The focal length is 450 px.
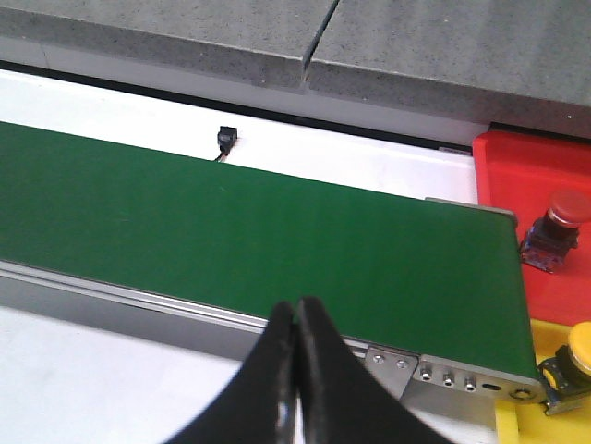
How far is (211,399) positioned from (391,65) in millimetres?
381

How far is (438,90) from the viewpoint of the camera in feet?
1.612

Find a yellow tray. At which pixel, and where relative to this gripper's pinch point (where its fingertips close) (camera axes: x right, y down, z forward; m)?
(545, 342), offset (0.194, 0.071, 0.244)

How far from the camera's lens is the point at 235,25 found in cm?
55.5

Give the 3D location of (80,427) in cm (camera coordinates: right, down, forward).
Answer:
(-15.3, 15.1, 32.1)

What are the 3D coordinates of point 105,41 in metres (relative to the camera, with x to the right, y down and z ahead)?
(-0.235, -0.208, 0.556)

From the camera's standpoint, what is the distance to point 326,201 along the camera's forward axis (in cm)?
38.4

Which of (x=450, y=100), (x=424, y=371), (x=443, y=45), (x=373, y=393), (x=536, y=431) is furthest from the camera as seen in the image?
(x=443, y=45)

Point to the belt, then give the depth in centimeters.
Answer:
(230, 222), 36.5 centimeters

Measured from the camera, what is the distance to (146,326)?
0.352 metres

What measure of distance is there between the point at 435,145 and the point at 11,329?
47.5 cm

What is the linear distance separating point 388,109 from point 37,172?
0.371 meters

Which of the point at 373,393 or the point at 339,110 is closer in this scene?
the point at 373,393

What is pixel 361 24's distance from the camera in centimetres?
57.0

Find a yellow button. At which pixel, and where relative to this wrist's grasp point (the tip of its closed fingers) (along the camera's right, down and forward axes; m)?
(574,364), offset (0.182, 0.069, 0.185)

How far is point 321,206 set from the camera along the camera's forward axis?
0.380 m

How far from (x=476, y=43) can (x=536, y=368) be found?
40.1 centimetres

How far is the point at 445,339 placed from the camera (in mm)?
301

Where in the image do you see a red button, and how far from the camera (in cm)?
[554, 228], 39.5 cm

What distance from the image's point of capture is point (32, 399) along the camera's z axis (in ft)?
1.093

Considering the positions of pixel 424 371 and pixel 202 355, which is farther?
pixel 202 355

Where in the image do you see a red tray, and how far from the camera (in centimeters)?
[526,162], 52.2 centimeters
